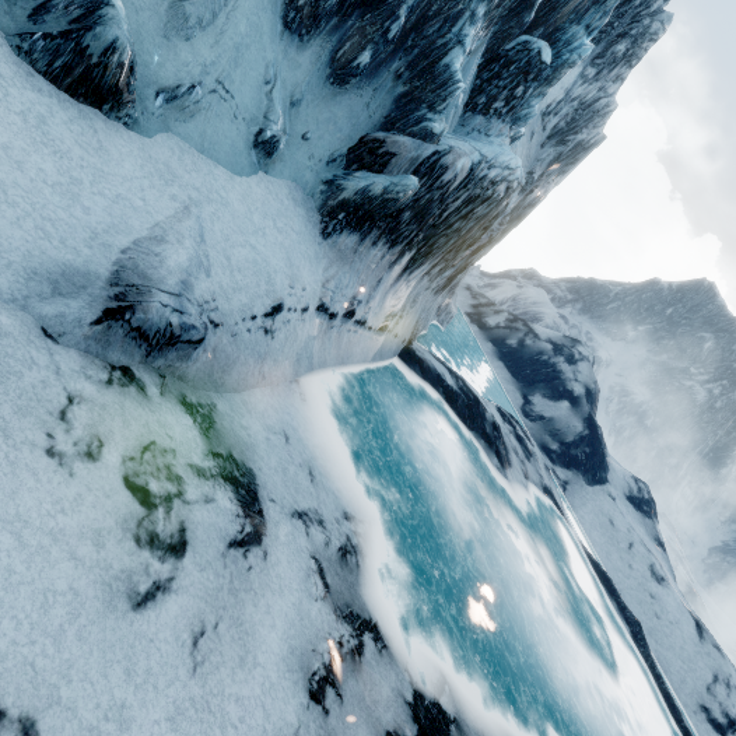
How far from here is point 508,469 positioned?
776 inches

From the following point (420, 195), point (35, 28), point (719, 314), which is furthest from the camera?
point (719, 314)

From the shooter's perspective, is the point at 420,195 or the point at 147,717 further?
the point at 420,195

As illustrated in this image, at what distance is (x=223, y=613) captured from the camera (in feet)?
14.4

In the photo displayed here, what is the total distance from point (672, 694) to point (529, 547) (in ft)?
40.2

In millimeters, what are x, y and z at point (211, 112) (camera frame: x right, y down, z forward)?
(-2423, -3958, 6655)

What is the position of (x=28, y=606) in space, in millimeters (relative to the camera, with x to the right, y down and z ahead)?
(-2379, 1666, 3053)

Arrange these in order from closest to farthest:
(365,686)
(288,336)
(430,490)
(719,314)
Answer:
(365,686) < (288,336) < (430,490) < (719,314)

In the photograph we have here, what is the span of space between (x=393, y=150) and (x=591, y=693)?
54.3 feet

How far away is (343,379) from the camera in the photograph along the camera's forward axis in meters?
10.9

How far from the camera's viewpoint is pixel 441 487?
1312 centimetres

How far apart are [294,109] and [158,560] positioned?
770 centimetres

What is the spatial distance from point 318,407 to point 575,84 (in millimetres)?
21325

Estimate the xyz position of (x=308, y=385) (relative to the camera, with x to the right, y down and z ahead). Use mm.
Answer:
(-1243, 346, 9154)

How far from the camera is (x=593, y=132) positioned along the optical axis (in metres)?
22.4

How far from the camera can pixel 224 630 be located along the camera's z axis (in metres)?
4.32

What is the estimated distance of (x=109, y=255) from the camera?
4905mm

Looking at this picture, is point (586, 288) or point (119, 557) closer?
point (119, 557)

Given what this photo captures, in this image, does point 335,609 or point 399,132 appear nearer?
point 335,609

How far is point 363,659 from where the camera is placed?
19.6 feet

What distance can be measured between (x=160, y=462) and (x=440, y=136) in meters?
8.67

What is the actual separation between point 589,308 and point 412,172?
7993 cm

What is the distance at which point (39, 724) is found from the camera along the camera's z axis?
2.82 m
